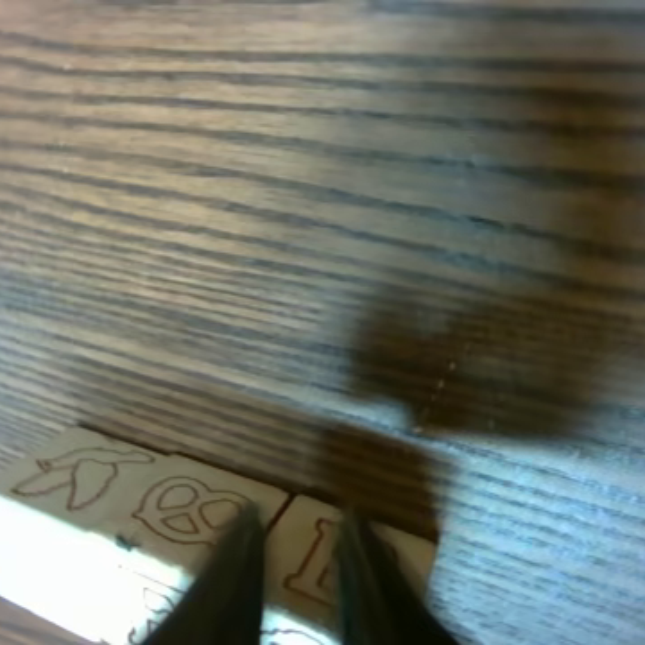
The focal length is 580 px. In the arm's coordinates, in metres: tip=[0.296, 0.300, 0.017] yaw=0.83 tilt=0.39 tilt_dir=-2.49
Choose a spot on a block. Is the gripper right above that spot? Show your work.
Block: pixel (305, 531)
Spot straight below the gripper: (344, 454)
Error right in the picture ≈ -0.005 m
Error up in the picture ≈ -0.013 m
Picture right, in the arm's axes = (cos(yaw), sin(yaw)) = (cos(0.83), sin(0.83)) = (0.675, 0.738)
Picture up, in the arm's axes = (-sin(yaw), cos(yaw)) = (-0.738, 0.675)
Move = error right × picture right + error up × picture up = -0.005 × (0.675, 0.738) + (-0.013) × (-0.738, 0.675) = (0.006, -0.012) m
New position = tip + move = (0.296, 0.300) + (0.006, -0.012) = (0.302, 0.288) m
Distance to move = √(0.006² + (-0.012)²) = 0.013 m
Lined up (within 0.02 m)? 0.013 < 0.02, so yes
